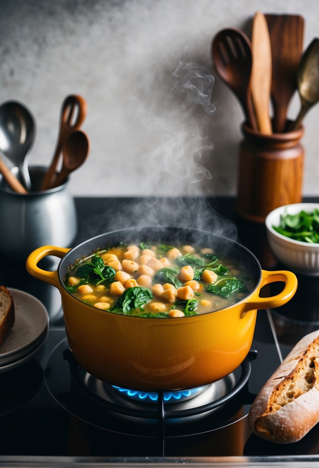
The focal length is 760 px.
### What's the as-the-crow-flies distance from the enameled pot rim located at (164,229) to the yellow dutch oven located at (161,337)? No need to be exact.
228 millimeters

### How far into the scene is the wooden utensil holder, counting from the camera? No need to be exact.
1234 millimeters

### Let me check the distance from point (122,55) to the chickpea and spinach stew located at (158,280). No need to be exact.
503 millimeters

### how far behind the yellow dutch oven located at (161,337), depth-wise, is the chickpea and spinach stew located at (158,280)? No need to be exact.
131 millimeters

